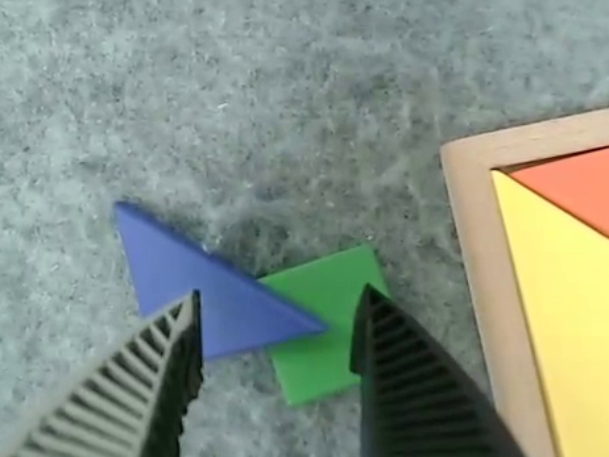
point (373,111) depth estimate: 17.8 cm
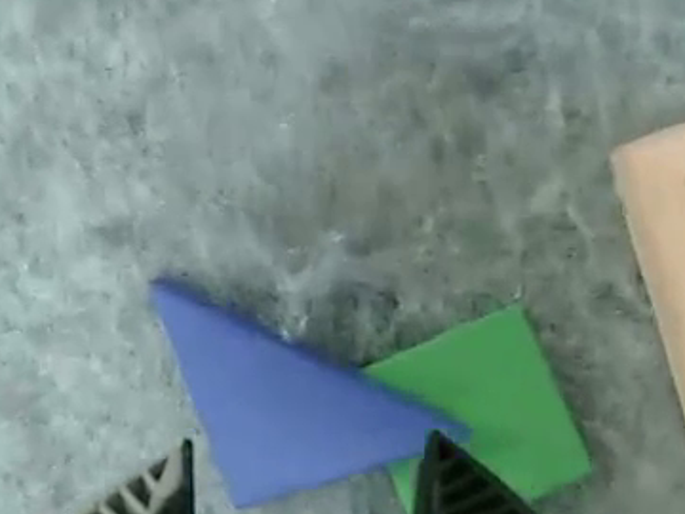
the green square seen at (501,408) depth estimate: 16.4 cm
